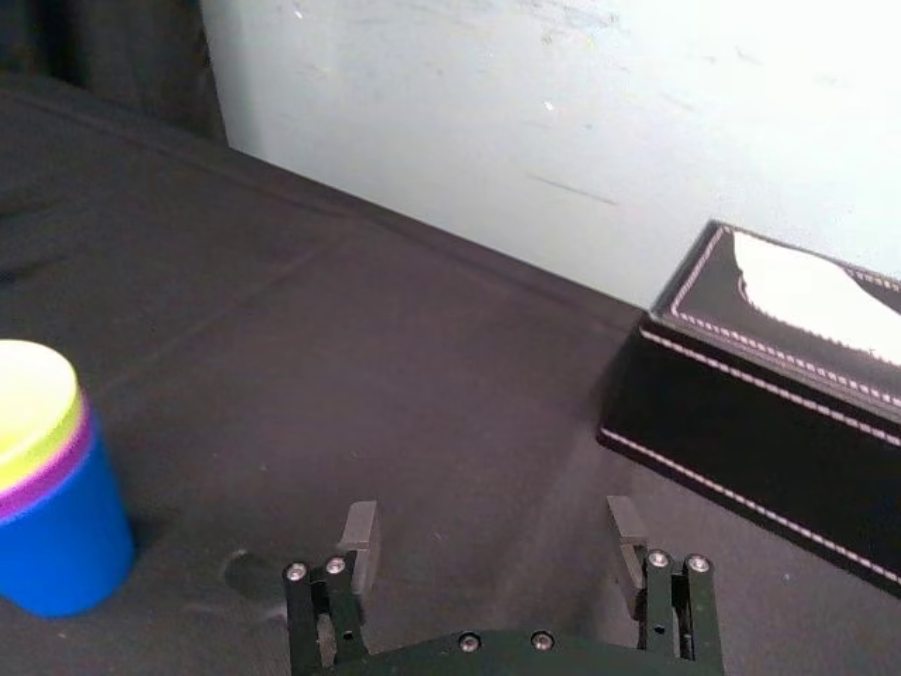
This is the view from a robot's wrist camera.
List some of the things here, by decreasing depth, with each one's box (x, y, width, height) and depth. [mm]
1. white tissue: [733, 232, 168, 134]; 272 mm
2. black leather tissue box: [598, 223, 303, 373]; 250 mm
3. blue cup: [0, 418, 134, 199]; 200 mm
4. yellow cup: [0, 339, 86, 153]; 181 mm
5. purple cup: [0, 401, 94, 121]; 172 mm

